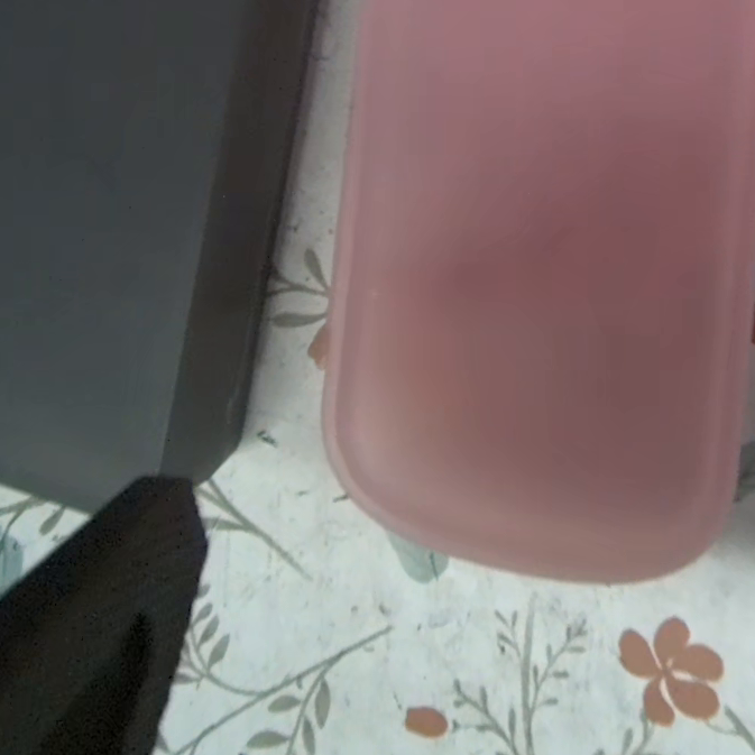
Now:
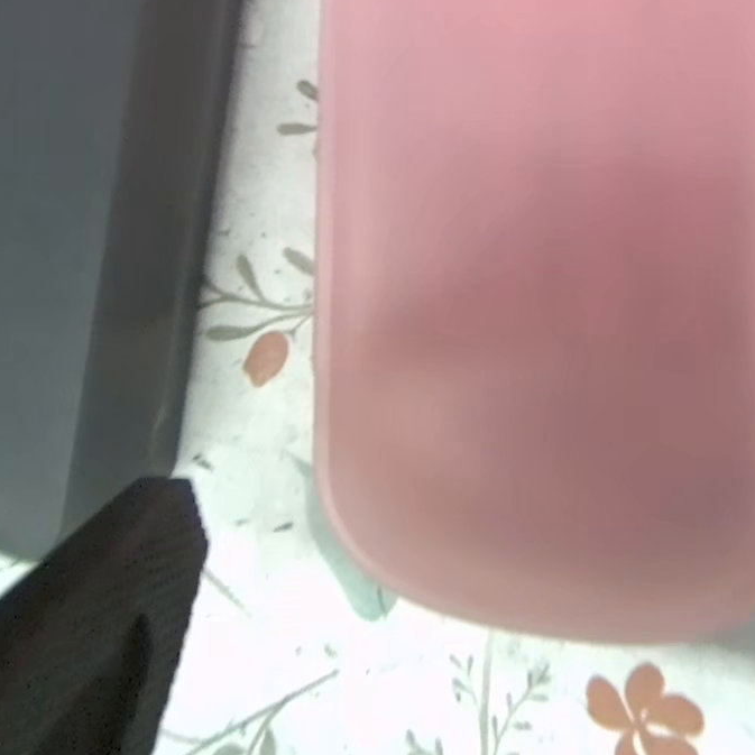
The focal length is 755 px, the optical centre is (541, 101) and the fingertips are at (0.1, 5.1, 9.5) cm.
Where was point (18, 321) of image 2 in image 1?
[111, 301]
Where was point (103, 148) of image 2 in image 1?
[202, 149]
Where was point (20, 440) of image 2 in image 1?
[110, 408]
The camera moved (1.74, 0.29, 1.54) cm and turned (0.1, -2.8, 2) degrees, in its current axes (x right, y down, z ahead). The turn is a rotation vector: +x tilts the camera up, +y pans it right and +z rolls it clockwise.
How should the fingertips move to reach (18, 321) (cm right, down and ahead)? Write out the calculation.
Match in image 1: (111, 301)
Lens distortion: small
Corrected for the turn = (111, 301) rotated by (-0.1, 2.8, -2) degrees = (165, 311)
Shift in x = 165 - 18 = 147 px
Pixels from centre = 165 - 541 = -376 px
Depth = (focal length * move right - pixels from centre * move ahead) / shift = (755 * 1.74 - (-376) * 1.54) / 147 = (1313.7 - (-579.04)) / 147 = 1892.74 / 147 = 12.9 cm
Right of the camera: about -9.0 cm
Down from the camera: about 3.5 cm
Offset = (right, down, depth) - fingertips = (-9.0, 3.5, 12.9) - (0.1, 5.1, 9.5) = (-9.1, -1.6, 3.4) cm
If I closed now, would that point be between the fingertips? no
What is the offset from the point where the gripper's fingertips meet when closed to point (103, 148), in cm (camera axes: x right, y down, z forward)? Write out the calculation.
Match in image 1: (202, 149)
Lens distortion: small
Corrected for the turn = (202, 149) rotated by (-0.1, 2.8, -2) degrees = (247, 160)
Shift in x = 247 - 103 = 144 px
Pixels from centre = 247 - 541 = -294 px
Depth = (focal length * move right - pixels from centre * move ahead) / shift = (755 * 1.74 - (-294) * 1.54) / 144 = (1313.7 - (-452.76)) / 144 = 1766.46 / 144 = 12.3 cm
Right of the camera = (x - centre x) * depth / focal length = (103 - 541) * 12.3 / 755 = -7.1 cm
Down from the camera = (y - centre y) * depth / focal length = (148 - 101) * 12.3 / 755 = 0.8 cm
Offset = (right, down, depth) - fingertips = (-7.1, 0.8, 12.3) - (0.1, 5.1, 9.5) = (-7.2, -4.3, 2.8) cm
If I closed now, would that point be between the fingertips? no
